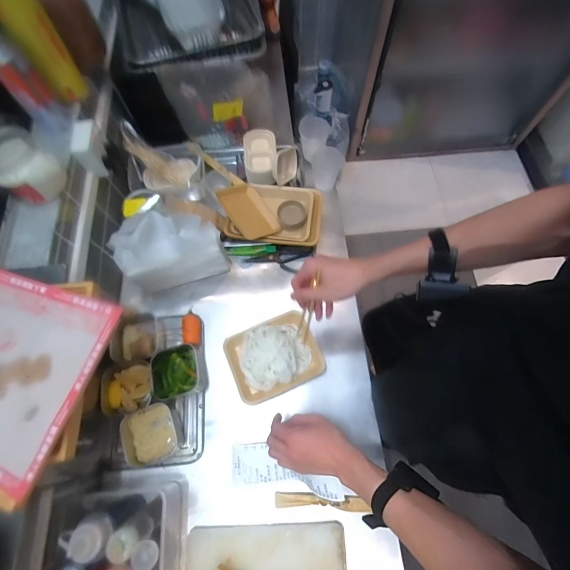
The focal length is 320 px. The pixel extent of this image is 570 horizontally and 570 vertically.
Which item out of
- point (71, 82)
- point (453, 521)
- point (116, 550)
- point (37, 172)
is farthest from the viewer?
point (71, 82)

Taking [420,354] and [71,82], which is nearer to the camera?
[420,354]

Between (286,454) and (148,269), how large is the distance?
18.67 inches

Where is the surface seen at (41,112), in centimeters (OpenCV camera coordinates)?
(-51.7, -36.6, 68.7)

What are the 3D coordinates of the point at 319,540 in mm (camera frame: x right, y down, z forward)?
(68, 509, 646)

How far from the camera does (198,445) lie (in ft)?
2.34

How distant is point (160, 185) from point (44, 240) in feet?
1.21

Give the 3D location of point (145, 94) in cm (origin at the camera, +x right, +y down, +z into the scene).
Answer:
(-37.3, -50.9, 86.5)

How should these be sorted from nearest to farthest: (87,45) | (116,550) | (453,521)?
(453,521) → (116,550) → (87,45)

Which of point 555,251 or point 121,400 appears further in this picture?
point 121,400

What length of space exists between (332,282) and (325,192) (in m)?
0.48

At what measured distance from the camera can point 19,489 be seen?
0.41 meters

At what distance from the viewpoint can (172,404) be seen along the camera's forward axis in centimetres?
73.4

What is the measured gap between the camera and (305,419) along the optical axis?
57.7 cm

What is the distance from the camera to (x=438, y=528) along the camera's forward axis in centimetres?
39.0

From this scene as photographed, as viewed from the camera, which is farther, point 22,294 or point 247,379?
point 247,379

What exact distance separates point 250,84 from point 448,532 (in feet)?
3.25

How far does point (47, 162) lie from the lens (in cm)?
64.2

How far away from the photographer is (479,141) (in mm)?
1924

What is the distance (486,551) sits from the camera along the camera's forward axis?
360 mm

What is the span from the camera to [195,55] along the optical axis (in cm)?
82.7

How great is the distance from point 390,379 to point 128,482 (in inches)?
23.39
